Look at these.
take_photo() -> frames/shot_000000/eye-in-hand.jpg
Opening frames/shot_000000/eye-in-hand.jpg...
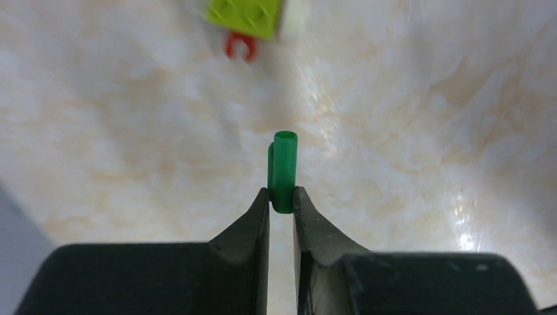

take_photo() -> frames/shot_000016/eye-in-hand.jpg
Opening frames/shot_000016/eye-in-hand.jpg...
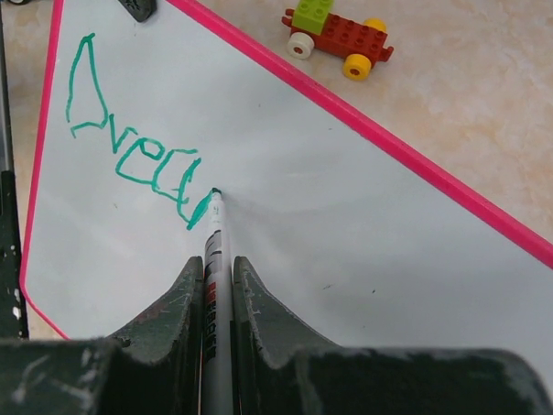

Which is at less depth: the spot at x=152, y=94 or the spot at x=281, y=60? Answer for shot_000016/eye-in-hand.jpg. the spot at x=281, y=60
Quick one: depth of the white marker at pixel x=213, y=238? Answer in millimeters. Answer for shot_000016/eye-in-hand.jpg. 151 millimetres
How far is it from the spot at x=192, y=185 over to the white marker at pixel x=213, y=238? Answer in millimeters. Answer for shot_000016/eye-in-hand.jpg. 57 millimetres
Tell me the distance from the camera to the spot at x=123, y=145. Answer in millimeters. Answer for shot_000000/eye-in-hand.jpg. 194 millimetres
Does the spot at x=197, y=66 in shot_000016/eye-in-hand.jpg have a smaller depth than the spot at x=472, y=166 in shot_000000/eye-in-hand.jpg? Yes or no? yes
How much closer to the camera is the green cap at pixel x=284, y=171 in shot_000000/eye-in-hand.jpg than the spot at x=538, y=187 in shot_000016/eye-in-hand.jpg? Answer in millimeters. 286 millimetres
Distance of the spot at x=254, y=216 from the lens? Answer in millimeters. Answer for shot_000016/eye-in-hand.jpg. 193 millimetres
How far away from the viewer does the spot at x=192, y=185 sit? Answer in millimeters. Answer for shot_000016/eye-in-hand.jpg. 200 millimetres
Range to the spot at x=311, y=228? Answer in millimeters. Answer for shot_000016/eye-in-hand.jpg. 184 millimetres
